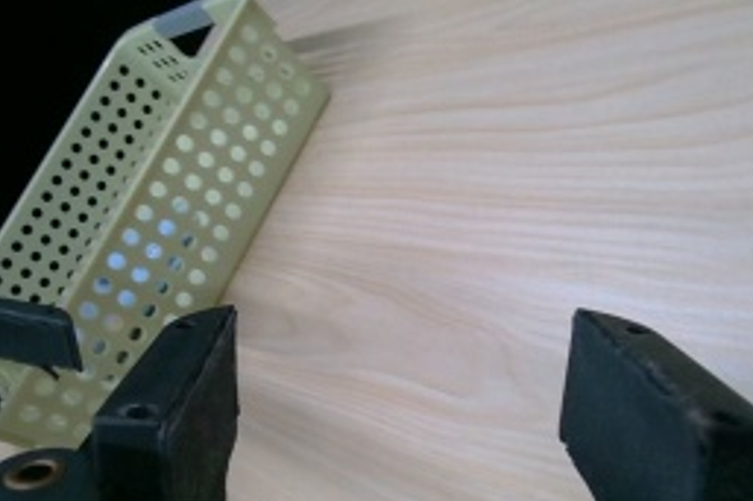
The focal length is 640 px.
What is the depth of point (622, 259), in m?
0.218
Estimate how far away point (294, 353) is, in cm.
31.7
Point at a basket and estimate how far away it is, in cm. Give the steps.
Location: (127, 235)
Edge pixels: (3, 439), (265, 11)
Apparent size = √((265 - 3)² + (439 - 11)²) = 502 px
Real size ≈ 27.1 cm
Distance = focal length · real size / apparent size = 640 · 27.1 / 502 = 34.5 cm
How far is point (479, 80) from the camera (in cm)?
31.3
